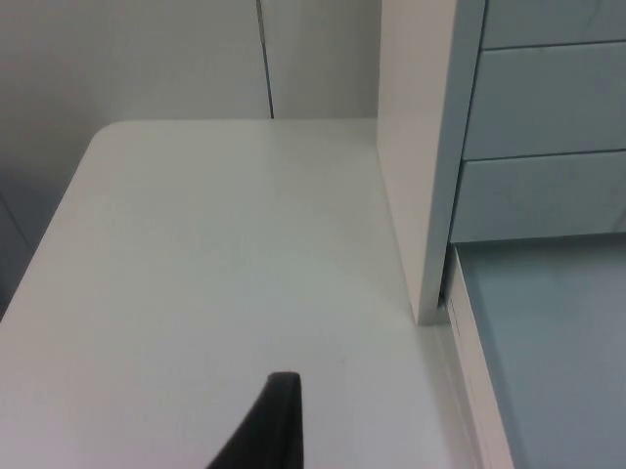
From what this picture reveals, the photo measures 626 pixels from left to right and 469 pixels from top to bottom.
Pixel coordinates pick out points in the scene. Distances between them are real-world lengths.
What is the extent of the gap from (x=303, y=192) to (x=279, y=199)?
28 millimetres

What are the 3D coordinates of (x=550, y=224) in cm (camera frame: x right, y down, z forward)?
(16.6, -1.5, 43.0)

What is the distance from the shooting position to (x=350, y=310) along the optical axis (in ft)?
1.720

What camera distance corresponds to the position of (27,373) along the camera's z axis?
1.602 feet

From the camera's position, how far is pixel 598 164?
1.287ft

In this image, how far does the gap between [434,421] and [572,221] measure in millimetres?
176

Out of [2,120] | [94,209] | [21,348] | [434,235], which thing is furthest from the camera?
[2,120]

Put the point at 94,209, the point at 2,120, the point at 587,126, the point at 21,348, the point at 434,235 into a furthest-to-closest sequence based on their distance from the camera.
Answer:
the point at 2,120
the point at 94,209
the point at 21,348
the point at 434,235
the point at 587,126

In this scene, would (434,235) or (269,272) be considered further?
(269,272)

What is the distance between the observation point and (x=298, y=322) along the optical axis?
0.516 metres

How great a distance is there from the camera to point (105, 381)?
1.577 ft

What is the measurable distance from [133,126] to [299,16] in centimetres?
25.1

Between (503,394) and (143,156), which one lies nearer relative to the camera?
(503,394)

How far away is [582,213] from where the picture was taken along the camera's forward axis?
42.4 centimetres

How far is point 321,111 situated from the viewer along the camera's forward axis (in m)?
0.729

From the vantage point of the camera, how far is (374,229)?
1.960 ft

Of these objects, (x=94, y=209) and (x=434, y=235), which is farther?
(x=94, y=209)

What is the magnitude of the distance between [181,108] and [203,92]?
3.9 centimetres

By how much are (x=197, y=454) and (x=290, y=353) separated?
10.8 centimetres

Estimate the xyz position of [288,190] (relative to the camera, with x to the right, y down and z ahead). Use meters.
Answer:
(-0.031, -0.060, 0.646)

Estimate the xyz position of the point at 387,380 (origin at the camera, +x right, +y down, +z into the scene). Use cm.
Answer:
(5.6, 10.7, 47.2)

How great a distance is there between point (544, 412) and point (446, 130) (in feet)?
0.735

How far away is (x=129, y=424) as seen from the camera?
0.453 metres
